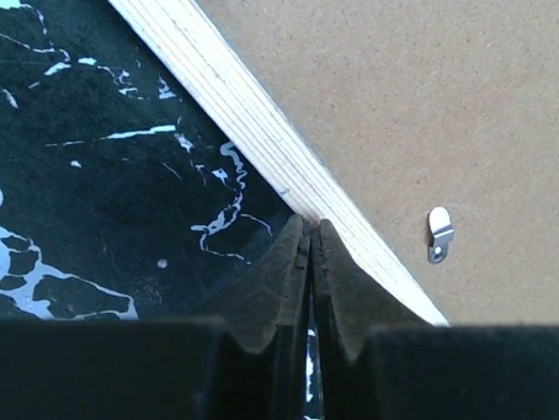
Which way to the brown fibreboard backing from the tool tip, left or right?
right
Is the closest approach of the TCP's axis to the small metal clip near x=441, y=229 within 4 cm? (yes/no)
no
Distance the end effector must still advance to come level with the brown fibreboard backing (centimetres)? No need to be exact.
6 cm
